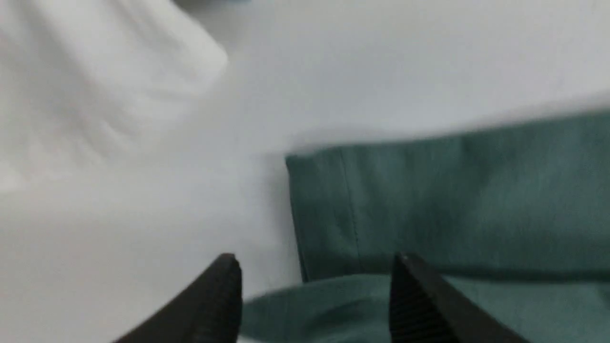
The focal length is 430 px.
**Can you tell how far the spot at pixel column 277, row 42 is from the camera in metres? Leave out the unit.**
0.155

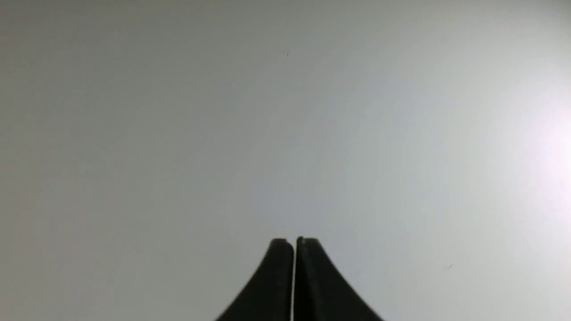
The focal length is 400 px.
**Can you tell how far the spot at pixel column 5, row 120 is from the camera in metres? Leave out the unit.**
0.380

